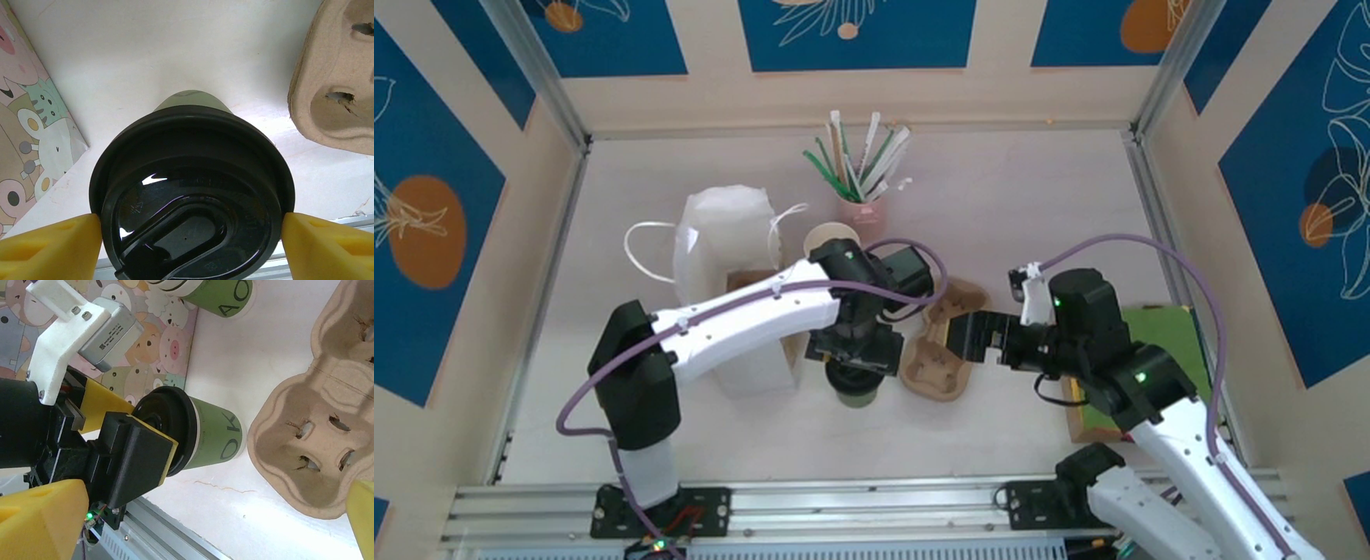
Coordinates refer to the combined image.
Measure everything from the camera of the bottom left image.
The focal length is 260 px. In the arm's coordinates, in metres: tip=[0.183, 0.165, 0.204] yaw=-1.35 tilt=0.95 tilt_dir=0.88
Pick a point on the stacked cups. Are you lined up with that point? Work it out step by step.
Stacked cups: pixel (224, 285)
Going straight down, the gripper lands at: (342, 476)
Offset right in the picture ~ -0.096 m
Offset up in the picture ~ 0.205 m
Picture right, in the arm's axes = (cos(yaw), sin(yaw)) = (cos(-1.35), sin(-1.35)) = (0.219, -0.976)
Picture up, in the arm's axes = (-sin(yaw), cos(yaw)) = (0.976, 0.219)
Move = offset right * picture right + offset up * picture up = -0.096 * (0.219, -0.976) + 0.205 * (0.976, 0.219) = (0.179, 0.139) m
Goal = tip + move = (0.183, 0.165) + (0.179, 0.139) = (0.362, 0.304) m
Length of the move = sqrt(0.179**2 + 0.139**2) = 0.227 m
Lined up (within 0.02 m)? 0.227 >= 0.02, so no
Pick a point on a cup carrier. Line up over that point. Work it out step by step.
Cup carrier: pixel (335, 406)
Going straight down, the gripper lands at: (342, 476)
Offset right in the picture ~ 0.005 m (measured in the arm's xy plane; from this camera angle, the point appears left of the landing spot)
Offset up in the picture ~ 0.054 m
Picture right, in the arm's axes = (cos(yaw), sin(yaw)) = (cos(-1.35), sin(-1.35)) = (0.219, -0.976)
Picture up, in the arm's axes = (-sin(yaw), cos(yaw)) = (0.976, 0.219)
Move = offset right * picture right + offset up * picture up = 0.005 * (0.219, -0.976) + 0.054 * (0.976, 0.219) = (0.054, 0.007) m
Goal = tip + move = (0.183, 0.165) + (0.054, 0.007) = (0.237, 0.172) m
Length of the move = sqrt(0.054**2 + 0.007**2) = 0.054 m
Lined up already (within 0.02 m)? 0.054 >= 0.02, so no
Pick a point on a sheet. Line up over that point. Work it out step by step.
Sheet: pixel (171, 319)
Going straight down, the gripper lands at: (342, 476)
Offset right in the picture ~ -0.200 m
Offset up in the picture ~ 0.207 m
Picture right, in the arm's axes = (cos(yaw), sin(yaw)) = (cos(-1.35), sin(-1.35)) = (0.219, -0.976)
Picture up, in the arm's axes = (-sin(yaw), cos(yaw)) = (0.976, 0.219)
Move = offset right * picture right + offset up * picture up = -0.200 * (0.219, -0.976) + 0.207 * (0.976, 0.219) = (0.158, 0.241) m
Goal = tip + move = (0.183, 0.165) + (0.158, 0.241) = (0.341, 0.406) m
Length of the move = sqrt(0.158**2 + 0.241**2) = 0.288 m
Lined up already (within 0.02 m)? 0.288 >= 0.02, so no
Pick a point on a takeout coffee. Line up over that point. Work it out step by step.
Takeout coffee: pixel (213, 435)
Going straight down, the gripper lands at: (342, 476)
Offset right in the picture ~ -0.104 m
Offset up in the picture ~ 0.037 m
Picture right, in the arm's axes = (cos(yaw), sin(yaw)) = (cos(-1.35), sin(-1.35)) = (0.219, -0.976)
Picture up, in the arm's axes = (-sin(yaw), cos(yaw)) = (0.976, 0.219)
Move = offset right * picture right + offset up * picture up = -0.104 * (0.219, -0.976) + 0.037 * (0.976, 0.219) = (0.013, 0.110) m
Goal = tip + move = (0.183, 0.165) + (0.013, 0.110) = (0.196, 0.275) m
Length of the move = sqrt(0.013**2 + 0.110**2) = 0.111 m
Lined up already (within 0.02 m)? 0.111 >= 0.02, so no
